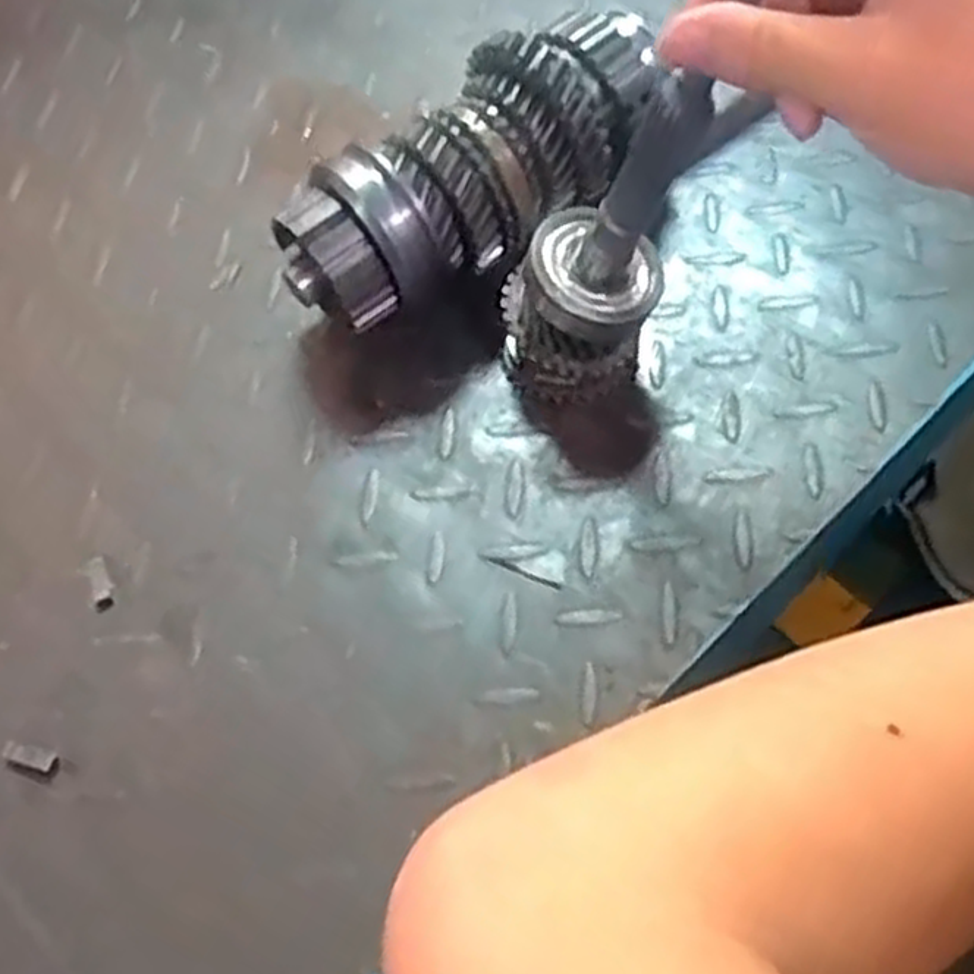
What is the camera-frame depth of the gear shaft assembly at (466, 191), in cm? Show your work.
Edge pixels: (295, 298), (652, 33)
Real size across the view: about 18.6 cm
Apparent size = sqrt((652 - 295)^2 + (298 - 33)^2) = 445 px
Focal length: about 1100 px
Depth = focal length * real size / apparent size = 1100 * 18.6 / 445 = 46.0 cm
